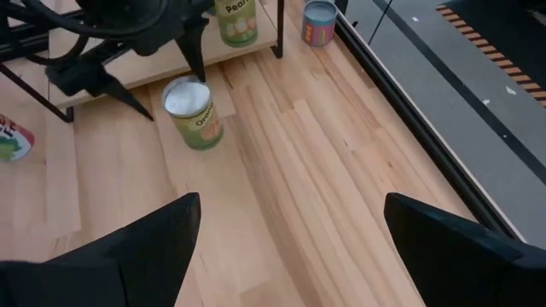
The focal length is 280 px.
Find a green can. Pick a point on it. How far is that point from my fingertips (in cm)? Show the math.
Where the fingertips would meet: pixel (297, 203), depth ≈ 10.9 cm
Green can: pixel (243, 28), depth ≈ 46.0 cm
Ahead = object depth − fingertip depth = 46.0 − 10.9 = 35.1 cm
Right of the fingertips ≈ -5.6 cm
Down from the fingertips ≈ -23.1 cm
Distance = √(ahead² + right² + down²) = √(35.1² + (-5.6)² + (-23.1)²) = 42.4 cm
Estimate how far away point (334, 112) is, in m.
0.477
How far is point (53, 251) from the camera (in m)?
0.384
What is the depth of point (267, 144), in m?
0.452
